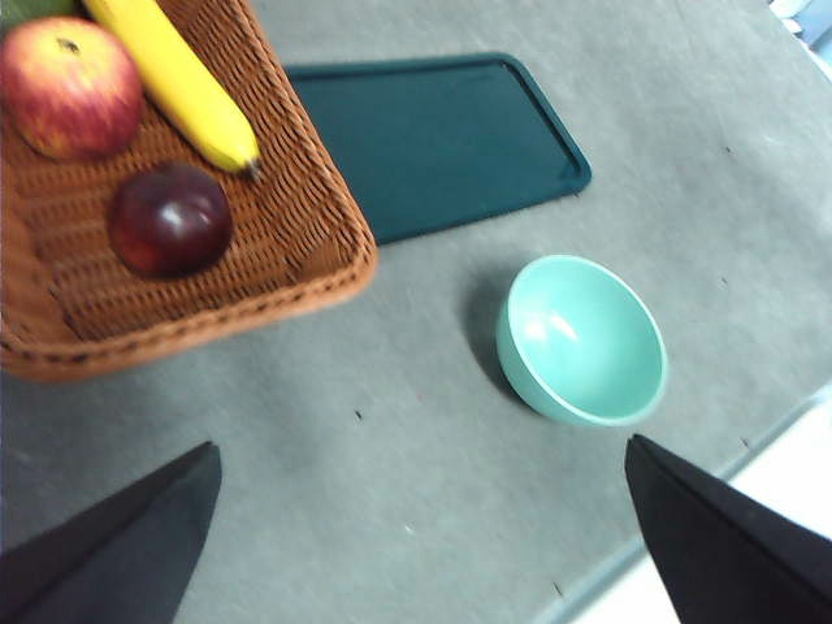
Which is nearer to the fingers' tips: the dark maroon plum at (x=172, y=220) or the red apple at (x=70, y=86)? Answer in a sentence.
Looking at the dark maroon plum at (x=172, y=220) and the red apple at (x=70, y=86), the one closer to the robot's fingers is the dark maroon plum.
sideways and vertical correction to aim the gripper at the yellow banana at (x=177, y=81)? Answer in a sentence.
Aiming the tool tip at the yellow banana at (x=177, y=81) without moving forward requires 151 millimetres to the left and 77 millimetres up.
What about the wicker basket at (x=286, y=246), within 600 millimetres of the jaw tips?
yep
Tell me whether the jaws would still fall short of the yellow banana at (x=177, y=81) once pushed 700 millimetres along their axis.
nope
